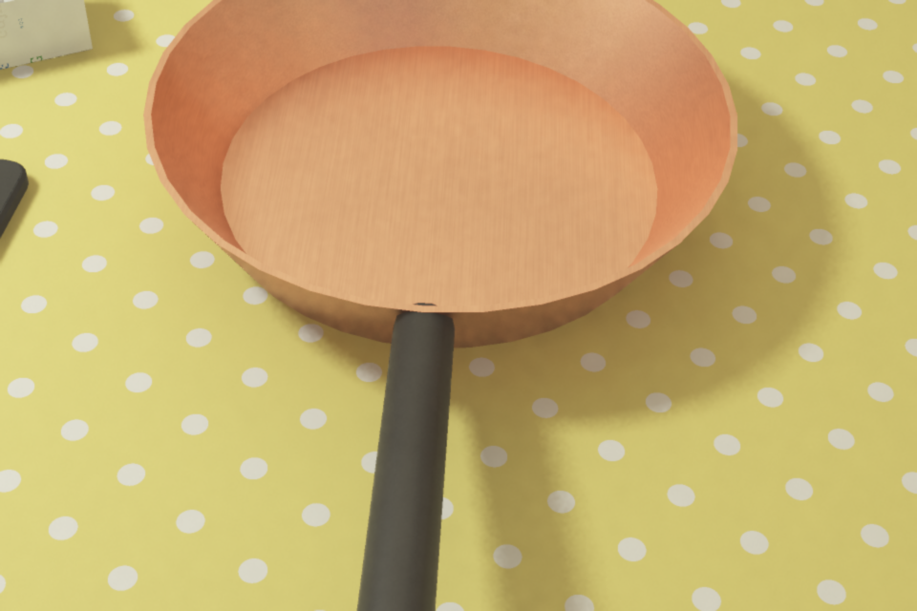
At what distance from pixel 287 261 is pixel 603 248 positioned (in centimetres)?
12.8

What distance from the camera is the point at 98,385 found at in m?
0.534

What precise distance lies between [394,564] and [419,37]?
13.34 inches

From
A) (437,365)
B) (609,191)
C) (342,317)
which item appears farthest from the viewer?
(609,191)

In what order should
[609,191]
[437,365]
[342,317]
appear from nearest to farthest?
1. [437,365]
2. [342,317]
3. [609,191]

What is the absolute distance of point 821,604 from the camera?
18.89 inches

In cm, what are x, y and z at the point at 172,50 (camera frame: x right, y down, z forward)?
(-12.0, -10.7, 60.4)

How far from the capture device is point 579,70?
0.665 meters

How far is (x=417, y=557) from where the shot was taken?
410 mm

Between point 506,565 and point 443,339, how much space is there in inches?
3.14

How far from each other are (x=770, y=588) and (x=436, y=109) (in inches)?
10.69

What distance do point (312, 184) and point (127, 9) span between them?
163 millimetres

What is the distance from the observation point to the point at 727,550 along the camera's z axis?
0.493m

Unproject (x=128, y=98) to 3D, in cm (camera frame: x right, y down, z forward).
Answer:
(-14.9, -9.3, 65.2)

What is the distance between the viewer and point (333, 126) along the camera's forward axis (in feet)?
2.090

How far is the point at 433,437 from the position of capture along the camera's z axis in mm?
453

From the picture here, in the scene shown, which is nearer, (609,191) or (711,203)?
(711,203)

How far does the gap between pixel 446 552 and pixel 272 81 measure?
259mm

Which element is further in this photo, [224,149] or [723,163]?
[224,149]

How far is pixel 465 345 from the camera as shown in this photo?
1.804 ft

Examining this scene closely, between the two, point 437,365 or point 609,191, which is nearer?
point 437,365

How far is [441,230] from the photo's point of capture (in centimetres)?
59.3

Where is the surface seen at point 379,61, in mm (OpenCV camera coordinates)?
(-37, -114, 671)
